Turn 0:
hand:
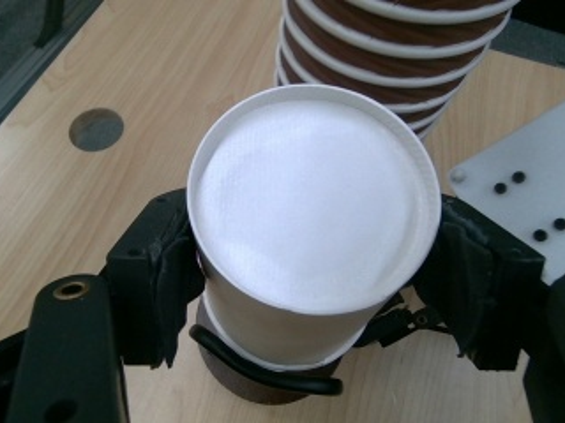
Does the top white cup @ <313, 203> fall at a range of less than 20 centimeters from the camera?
yep
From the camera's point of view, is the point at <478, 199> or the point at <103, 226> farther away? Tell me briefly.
That's the point at <103, 226>.
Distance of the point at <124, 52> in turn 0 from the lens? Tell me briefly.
It's roughly 38.6 centimeters from the lens.
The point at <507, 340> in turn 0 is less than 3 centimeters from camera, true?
nope
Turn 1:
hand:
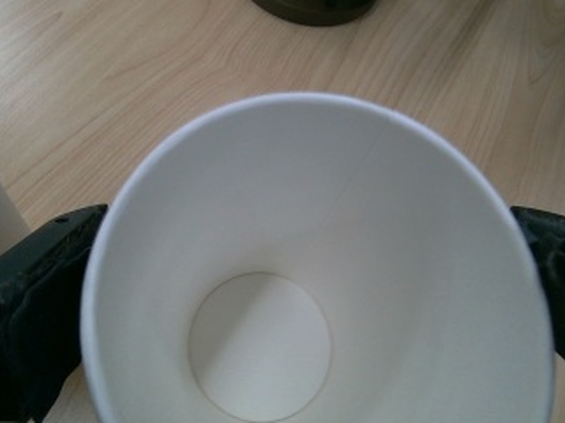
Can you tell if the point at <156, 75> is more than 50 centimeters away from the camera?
nope
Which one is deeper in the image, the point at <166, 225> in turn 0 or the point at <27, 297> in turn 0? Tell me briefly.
The point at <27, 297> in turn 0, by depth.
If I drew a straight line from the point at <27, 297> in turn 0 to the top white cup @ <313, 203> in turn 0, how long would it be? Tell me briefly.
Somewhere around 28.0 centimeters.
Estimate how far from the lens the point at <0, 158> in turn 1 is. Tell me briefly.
18.3 centimeters from the camera.
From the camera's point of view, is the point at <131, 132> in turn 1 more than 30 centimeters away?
nope
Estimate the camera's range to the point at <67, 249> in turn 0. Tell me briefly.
29.3 centimeters, roughly.
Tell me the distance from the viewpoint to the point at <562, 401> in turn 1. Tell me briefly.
The camera is 18.2 centimeters from the point at <562, 401> in turn 1.
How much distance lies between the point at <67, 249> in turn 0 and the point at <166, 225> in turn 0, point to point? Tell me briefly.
Estimated: 25.6 centimeters.
